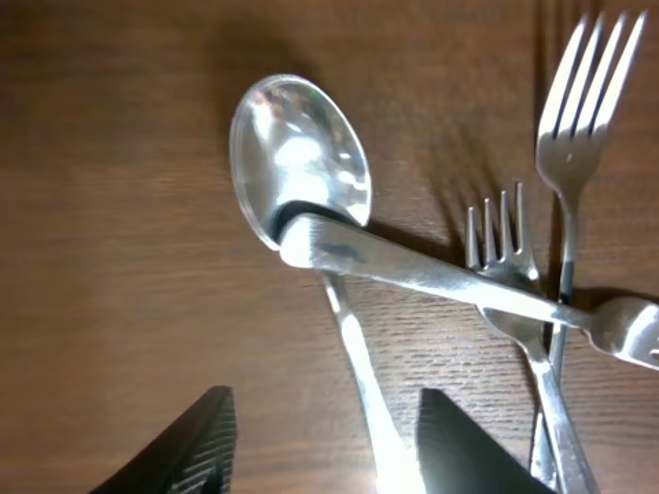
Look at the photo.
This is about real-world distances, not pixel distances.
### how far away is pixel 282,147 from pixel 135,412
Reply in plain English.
The estimated distance from pixel 282,147 to pixel 135,412 is 11.8 centimetres.

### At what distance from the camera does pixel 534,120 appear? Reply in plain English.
In camera coordinates, pixel 534,120 has a depth of 15.2 centimetres.

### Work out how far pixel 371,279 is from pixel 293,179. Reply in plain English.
The distance from pixel 371,279 to pixel 293,179 is 4.8 centimetres.

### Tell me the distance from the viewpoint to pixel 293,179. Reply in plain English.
Pixel 293,179 appears at a camera distance of 14.2 centimetres.

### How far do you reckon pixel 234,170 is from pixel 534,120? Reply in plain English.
Taking depth into account, pixel 234,170 and pixel 534,120 are 10.3 centimetres apart.

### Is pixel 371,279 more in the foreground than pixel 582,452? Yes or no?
yes

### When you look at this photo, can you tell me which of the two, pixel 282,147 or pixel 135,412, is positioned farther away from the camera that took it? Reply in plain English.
Between pixel 282,147 and pixel 135,412, the greater distance from the camera belongs to pixel 135,412.

